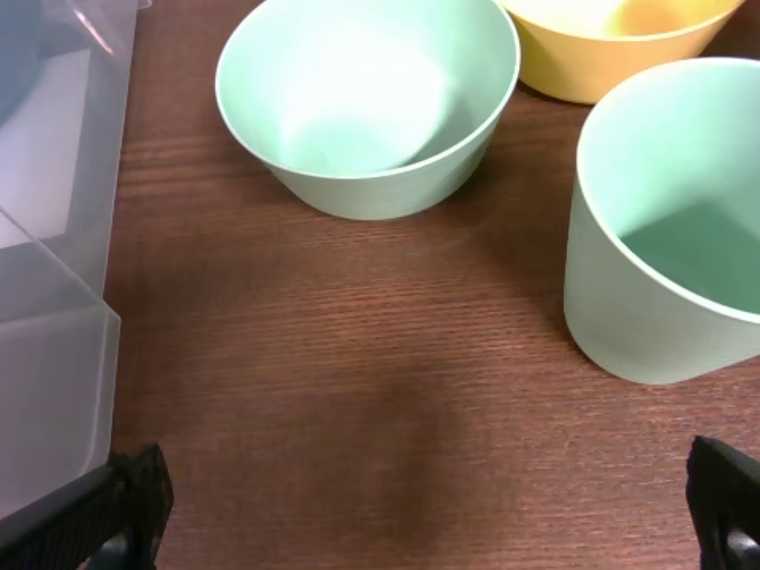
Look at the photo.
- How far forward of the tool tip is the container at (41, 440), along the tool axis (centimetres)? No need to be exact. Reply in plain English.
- The container at (41, 440) lies ahead of the gripper tips, along the gripper axis, by 6 cm.
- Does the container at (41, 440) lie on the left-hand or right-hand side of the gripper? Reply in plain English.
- With the gripper as reference, the container at (41, 440) sits to the left.
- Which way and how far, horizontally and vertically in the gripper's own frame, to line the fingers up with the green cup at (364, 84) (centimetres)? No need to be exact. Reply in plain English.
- The in-plane displacement from the gripper axis to the green cup at (364, 84) amounts to 3 cm left and 6 cm up.
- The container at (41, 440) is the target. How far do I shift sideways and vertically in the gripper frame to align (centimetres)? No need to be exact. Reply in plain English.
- To line the gripper up with the container at (41, 440) in its own frame, it should move 12 cm left and 5 cm down.
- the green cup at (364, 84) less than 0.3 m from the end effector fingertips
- yes
